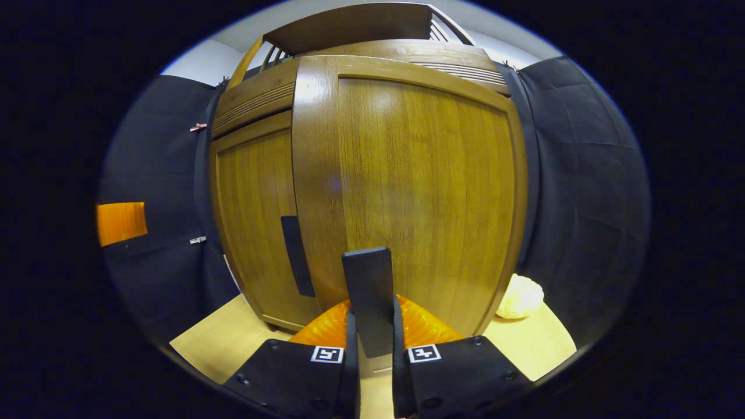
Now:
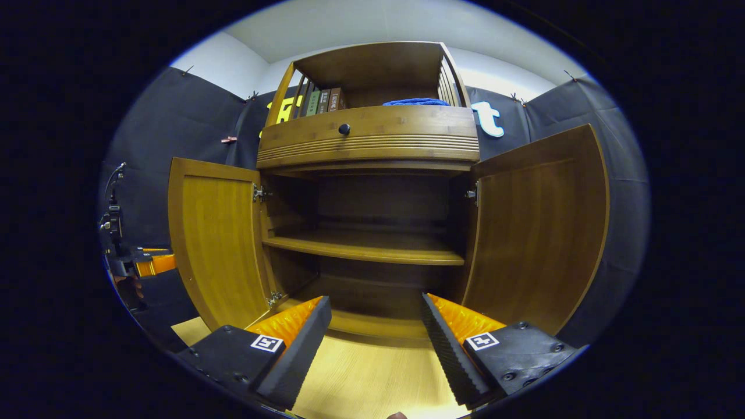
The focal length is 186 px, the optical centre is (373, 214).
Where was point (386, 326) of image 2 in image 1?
hidden
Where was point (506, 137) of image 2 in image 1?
hidden
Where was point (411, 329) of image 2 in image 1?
hidden
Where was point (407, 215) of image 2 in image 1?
hidden
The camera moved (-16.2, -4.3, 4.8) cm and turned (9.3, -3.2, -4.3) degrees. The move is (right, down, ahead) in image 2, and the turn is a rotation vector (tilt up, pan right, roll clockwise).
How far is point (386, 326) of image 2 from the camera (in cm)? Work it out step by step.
Match in image 1: hidden, so can't triangulate
Depth by eye: about 48.2 cm
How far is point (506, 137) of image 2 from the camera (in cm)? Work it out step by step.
Match in image 1: hidden, so can't triangulate
Depth by eye: about 86.9 cm
